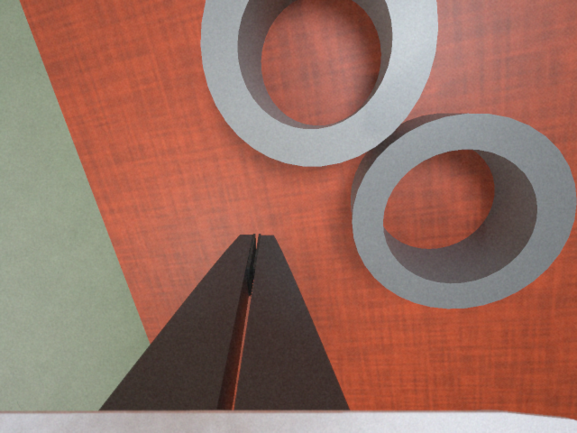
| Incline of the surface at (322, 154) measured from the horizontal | 0° |
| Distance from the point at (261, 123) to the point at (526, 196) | 15 cm |
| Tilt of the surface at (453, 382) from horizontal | 0° |
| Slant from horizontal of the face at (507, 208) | 90° |
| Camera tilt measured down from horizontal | 69° |
